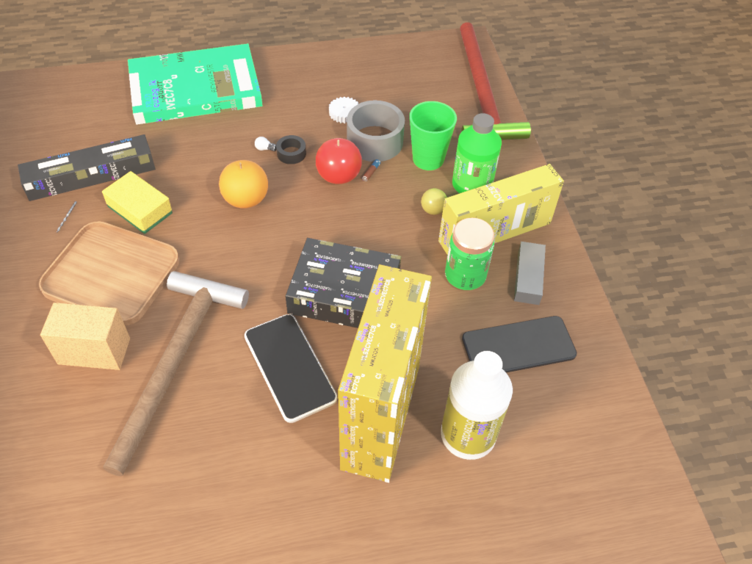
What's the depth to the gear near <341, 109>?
Roughly 1.307 m
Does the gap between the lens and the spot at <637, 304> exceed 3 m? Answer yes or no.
No
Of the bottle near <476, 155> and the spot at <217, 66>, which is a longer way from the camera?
The spot at <217, 66>
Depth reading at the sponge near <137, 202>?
Roughly 1.140 m
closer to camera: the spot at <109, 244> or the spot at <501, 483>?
The spot at <501, 483>
